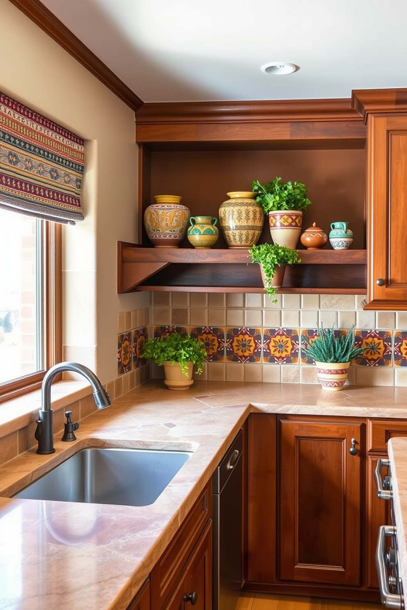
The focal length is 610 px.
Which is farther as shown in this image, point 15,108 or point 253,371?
point 253,371

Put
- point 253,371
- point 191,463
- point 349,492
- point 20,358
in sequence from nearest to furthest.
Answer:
point 191,463 → point 20,358 → point 349,492 → point 253,371

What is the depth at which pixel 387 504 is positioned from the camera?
8.61ft

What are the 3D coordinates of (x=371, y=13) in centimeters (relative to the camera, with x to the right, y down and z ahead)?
(54, -94, 197)

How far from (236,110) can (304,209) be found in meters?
0.58

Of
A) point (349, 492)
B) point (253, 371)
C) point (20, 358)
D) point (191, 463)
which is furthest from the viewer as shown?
point (253, 371)

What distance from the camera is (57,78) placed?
219 centimetres

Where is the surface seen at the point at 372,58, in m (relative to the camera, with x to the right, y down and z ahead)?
(0.65, -0.95, 2.37)

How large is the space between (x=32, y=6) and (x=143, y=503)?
1.63m

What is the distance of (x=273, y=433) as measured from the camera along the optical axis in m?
2.71

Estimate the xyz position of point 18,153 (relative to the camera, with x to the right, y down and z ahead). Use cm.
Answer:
(-59, -49, 197)

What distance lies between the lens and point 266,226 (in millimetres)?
3238

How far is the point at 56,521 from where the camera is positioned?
4.70ft

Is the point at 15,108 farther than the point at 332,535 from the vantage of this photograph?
No

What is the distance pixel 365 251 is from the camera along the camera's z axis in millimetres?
2844

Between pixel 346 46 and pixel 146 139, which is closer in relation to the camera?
pixel 346 46

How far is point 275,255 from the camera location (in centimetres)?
274

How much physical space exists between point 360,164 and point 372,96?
0.46 m

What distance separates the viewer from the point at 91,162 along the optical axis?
2539mm

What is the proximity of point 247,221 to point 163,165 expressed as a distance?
2.18 feet

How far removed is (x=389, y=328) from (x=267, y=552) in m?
1.27

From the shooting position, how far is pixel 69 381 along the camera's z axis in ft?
8.25

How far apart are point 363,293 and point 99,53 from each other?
1.57 m
